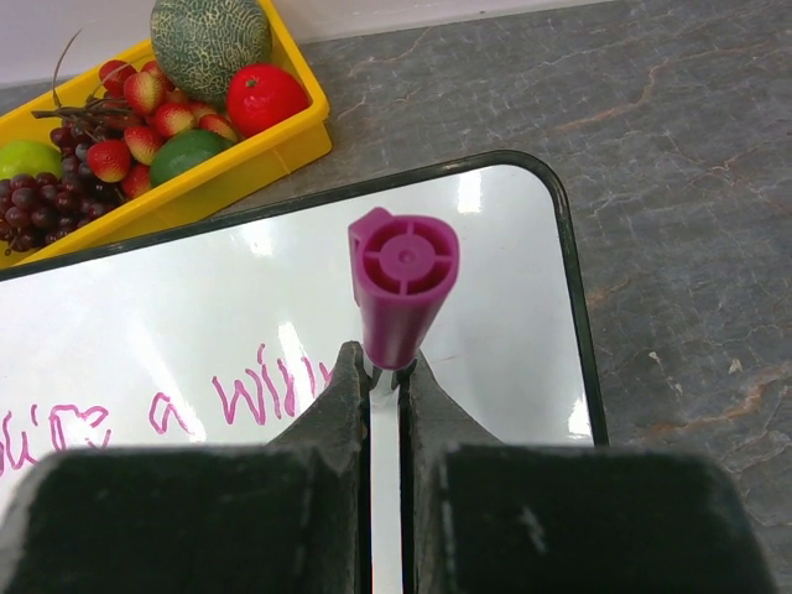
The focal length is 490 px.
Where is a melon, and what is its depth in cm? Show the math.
Pixel: (204, 40)
Edge pixels: (154, 53), (270, 53)
Size in pixels = 270 - 154 = 116 px
Real size ~ 11.2 cm
Depth = focal length * real size / size in pixels = 490 * 11.2 / 116 = 47.3 cm
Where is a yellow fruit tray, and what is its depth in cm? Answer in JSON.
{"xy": [265, 157], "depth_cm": 44.6}
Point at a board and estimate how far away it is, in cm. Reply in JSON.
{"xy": [199, 333], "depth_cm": 22.1}
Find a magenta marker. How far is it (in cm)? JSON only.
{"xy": [405, 256], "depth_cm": 6.3}
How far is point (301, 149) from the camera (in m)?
0.46
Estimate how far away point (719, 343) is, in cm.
32.2
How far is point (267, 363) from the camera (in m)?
0.22
